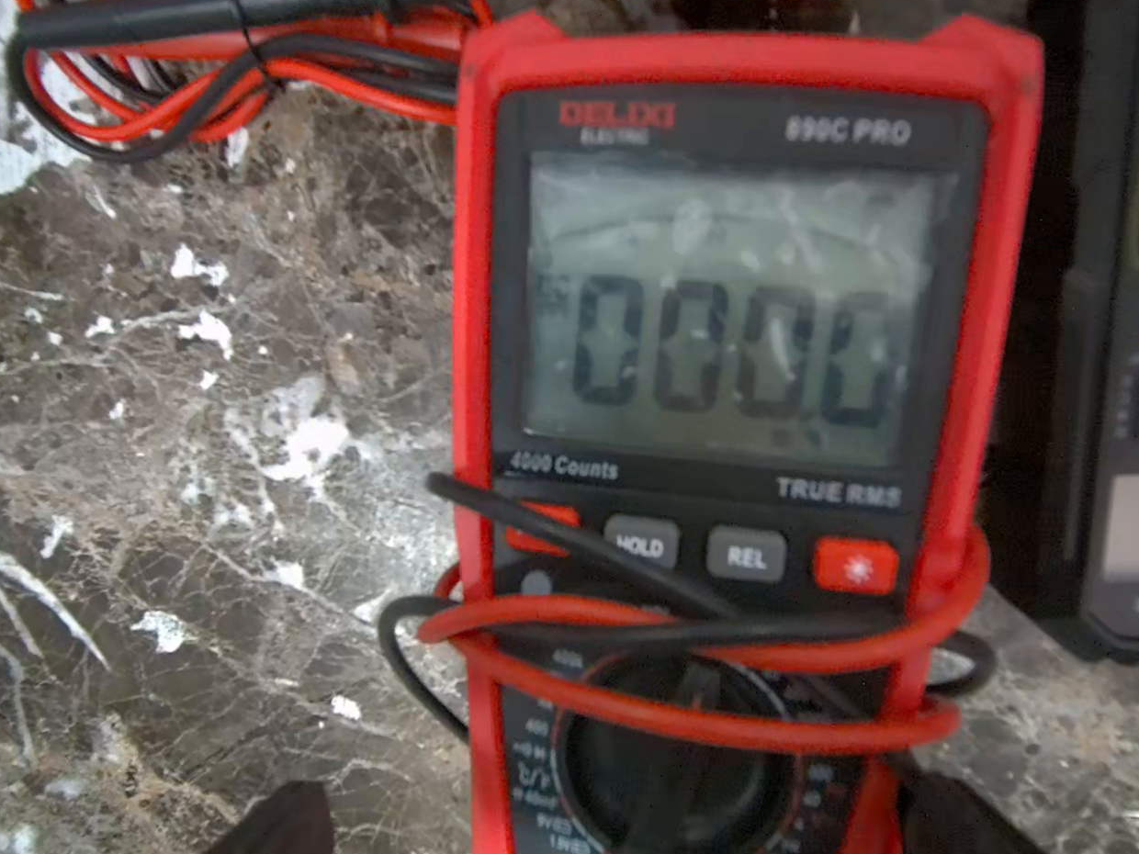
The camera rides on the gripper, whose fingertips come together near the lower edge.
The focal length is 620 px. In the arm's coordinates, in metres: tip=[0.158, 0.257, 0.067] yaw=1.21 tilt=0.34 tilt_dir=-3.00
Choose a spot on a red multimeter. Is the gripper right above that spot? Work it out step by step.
Red multimeter: pixel (736, 313)
Going straight down, the gripper lands at: (620, 814)
Error right in the image ~ 0.014 m
Error up in the image ~ 0.070 m
Image right, in the arm's axes = (cos(yaw), sin(yaw)) = (cos(1.21), sin(1.21)) = (0.353, 0.936)
Image up, in the arm's axes = (-sin(yaw), cos(yaw)) = (-0.936, 0.353)
Move = error right * image right + error up * image up = 0.014 * (0.353, 0.936) + 0.070 * (-0.936, 0.353) = (-0.061, 0.038) m
Target = tip + move = (0.158, 0.257) + (-0.061, 0.038) = (0.097, 0.295) m
Length of the move = sqrt((-0.061)**2 + 0.038**2) = 0.072 m
Lined up (within 0.02 m)? 0.072 >= 0.02, so no
